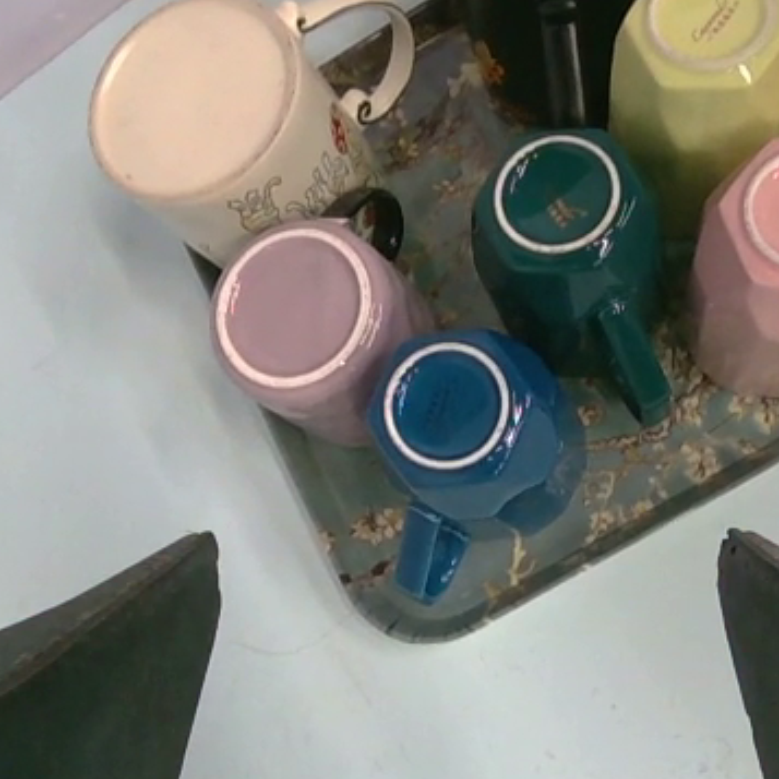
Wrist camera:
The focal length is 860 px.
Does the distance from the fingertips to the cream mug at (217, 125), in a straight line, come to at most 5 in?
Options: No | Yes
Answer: No
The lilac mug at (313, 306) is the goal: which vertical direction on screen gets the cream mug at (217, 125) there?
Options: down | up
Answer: down
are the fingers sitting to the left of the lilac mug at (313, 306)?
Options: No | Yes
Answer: No
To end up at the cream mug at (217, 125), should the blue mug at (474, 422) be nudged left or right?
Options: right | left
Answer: left
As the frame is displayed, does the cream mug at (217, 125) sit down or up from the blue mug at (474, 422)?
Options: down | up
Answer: up
